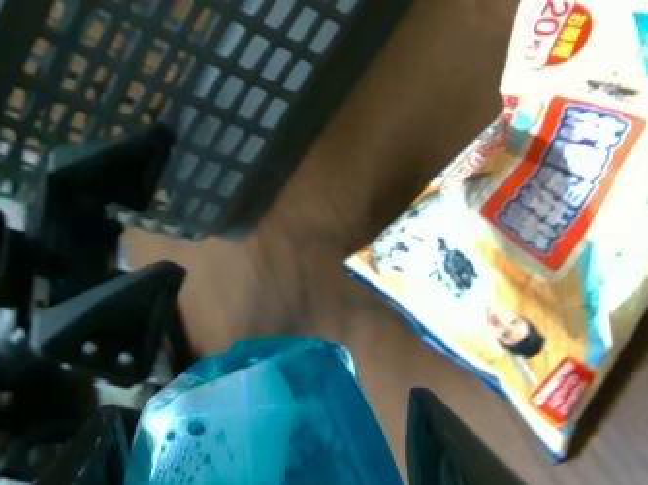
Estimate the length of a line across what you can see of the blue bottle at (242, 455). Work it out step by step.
True span ≈ 3.5 cm
Edges: (132, 455), (390, 455)
Span in the image = 390 - 132 = 258 px
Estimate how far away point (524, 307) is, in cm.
26.9
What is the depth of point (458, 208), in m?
0.287
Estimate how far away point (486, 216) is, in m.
0.282
